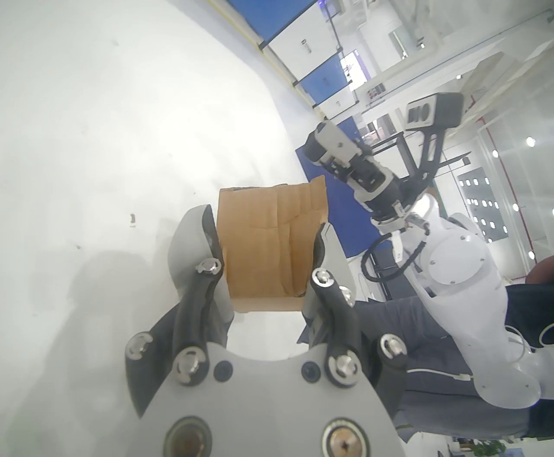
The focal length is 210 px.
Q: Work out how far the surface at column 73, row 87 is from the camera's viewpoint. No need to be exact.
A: 0.16 m
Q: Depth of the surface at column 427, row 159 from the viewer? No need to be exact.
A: 0.25 m
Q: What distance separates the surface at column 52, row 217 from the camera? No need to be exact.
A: 0.12 m
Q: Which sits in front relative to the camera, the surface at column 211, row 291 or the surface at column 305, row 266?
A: the surface at column 211, row 291
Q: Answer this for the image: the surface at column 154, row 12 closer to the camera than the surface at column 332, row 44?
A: yes
